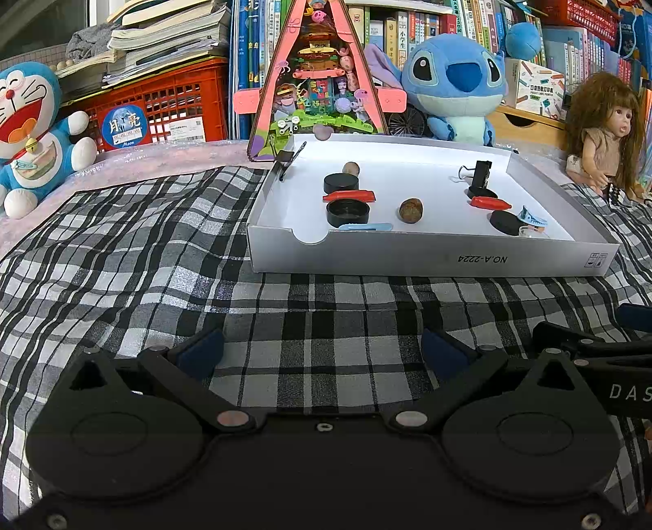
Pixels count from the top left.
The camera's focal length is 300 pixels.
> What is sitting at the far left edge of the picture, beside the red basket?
A Doraemon plush toy
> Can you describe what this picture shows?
Behind a dark gripper, a shallow white box holding small items sits on a checked cloth, with soft toys, a doll, a colourful triangular toy and books in the background.
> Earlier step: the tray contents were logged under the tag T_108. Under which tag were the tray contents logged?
The tray contents were logged under T_108.
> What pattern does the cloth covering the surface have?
It has a black, white and grey plaid pattern.
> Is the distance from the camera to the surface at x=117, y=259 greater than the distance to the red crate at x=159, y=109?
No
